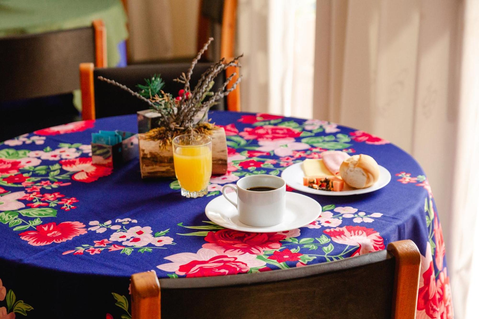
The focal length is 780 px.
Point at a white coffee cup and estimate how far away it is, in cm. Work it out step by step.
Location: (259, 200)
Edges: (222, 187), (285, 209)
Size in the image = sqrt((285 - 222)**2 + (209 - 187)**2) = 67 px
True size ~ 9.2 cm
Distance = focal length * true size / size in the image = 780 * 9.2 / 67 = 107.1 cm
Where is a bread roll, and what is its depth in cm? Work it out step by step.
Location: (359, 171)
Edges: (339, 170), (379, 172)
Size in the image = sqrt((379 - 339)**2 + (172 - 170)**2) = 40 px
True size ~ 6.1 cm
Distance = focal length * true size / size in the image = 780 * 6.1 / 40 = 119.0 cm
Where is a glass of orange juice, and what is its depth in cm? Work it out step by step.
Location: (192, 163)
Edges: (191, 134), (194, 198)
Size in the image = sqrt((194 - 191)**2 + (198 - 134)**2) = 64 px
True size ~ 9.8 cm
Distance = focal length * true size / size in the image = 780 * 9.8 / 64 = 119.4 cm
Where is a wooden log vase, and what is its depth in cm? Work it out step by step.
Location: (165, 156)
Edges: (140, 160), (227, 151)
Size in the image = sqrt((227 - 140)**2 + (160 - 151)**2) = 87 px
True size ~ 14.1 cm
Distance = focal length * true size / size in the image = 780 * 14.1 / 87 = 126.4 cm
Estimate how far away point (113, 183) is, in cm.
126.0
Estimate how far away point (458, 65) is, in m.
1.642
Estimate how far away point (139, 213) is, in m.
1.150
